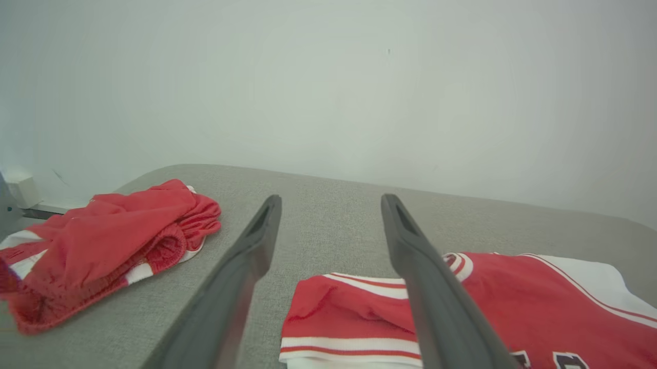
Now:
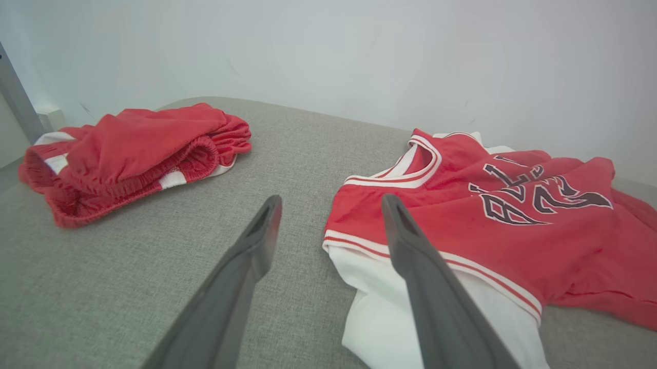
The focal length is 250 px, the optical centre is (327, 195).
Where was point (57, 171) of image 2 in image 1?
[22, 276]
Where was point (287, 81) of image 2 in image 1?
[260, 143]
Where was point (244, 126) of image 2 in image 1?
[213, 205]
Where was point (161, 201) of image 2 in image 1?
[128, 296]
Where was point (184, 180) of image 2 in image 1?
[150, 273]
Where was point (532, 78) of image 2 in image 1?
[483, 130]
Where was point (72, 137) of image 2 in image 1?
[39, 237]
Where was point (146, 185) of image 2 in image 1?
[112, 281]
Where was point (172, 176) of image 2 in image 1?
[138, 269]
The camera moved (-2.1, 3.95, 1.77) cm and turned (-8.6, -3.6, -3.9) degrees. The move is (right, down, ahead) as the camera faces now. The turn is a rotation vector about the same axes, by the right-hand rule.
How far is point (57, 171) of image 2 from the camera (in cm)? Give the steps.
In image 1: (22, 276)
Lens distortion: too large to triangulate
Depth by eye: about 18.9 cm
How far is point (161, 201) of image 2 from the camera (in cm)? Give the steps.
In image 1: (128, 296)
Lens distortion: too large to triangulate
Depth by eye: about 22.2 cm
